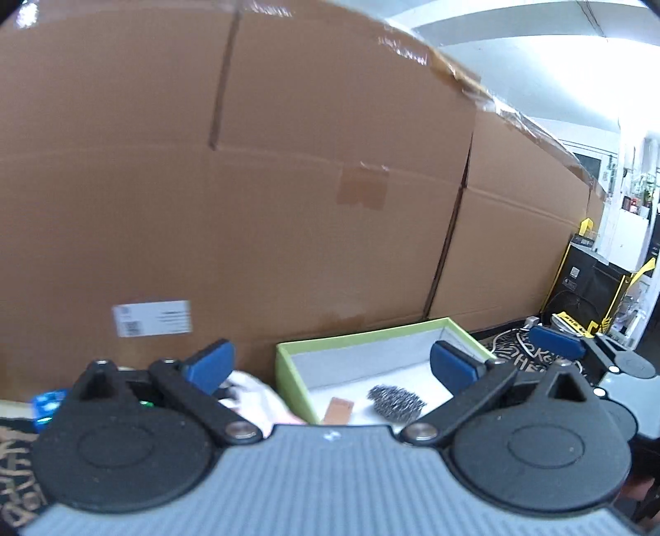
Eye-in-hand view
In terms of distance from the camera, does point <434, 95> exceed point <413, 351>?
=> no
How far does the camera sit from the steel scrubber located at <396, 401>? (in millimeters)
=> 361 mm
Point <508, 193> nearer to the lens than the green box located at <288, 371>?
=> no
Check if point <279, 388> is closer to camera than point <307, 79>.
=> no
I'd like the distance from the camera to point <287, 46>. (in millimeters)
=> 232 mm
